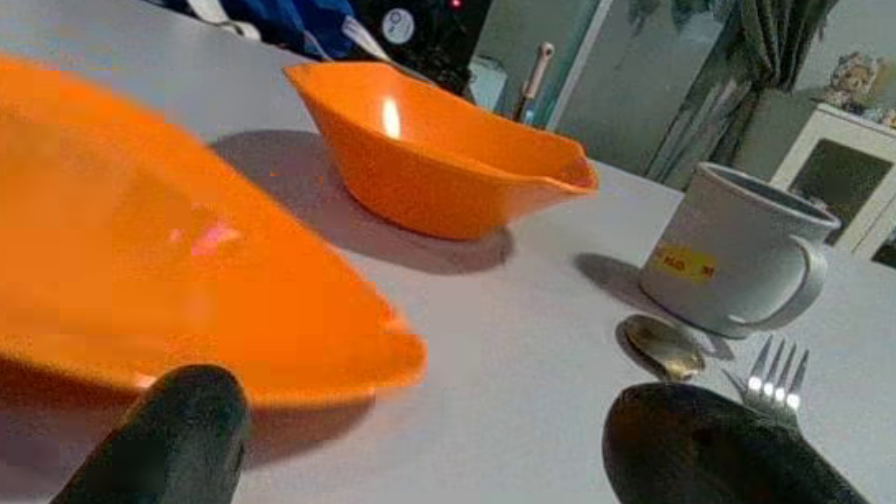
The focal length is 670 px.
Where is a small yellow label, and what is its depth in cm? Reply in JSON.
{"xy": [689, 262], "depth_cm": 37.7}
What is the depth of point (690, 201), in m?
0.38
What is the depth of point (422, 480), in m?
0.19
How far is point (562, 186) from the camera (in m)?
0.31
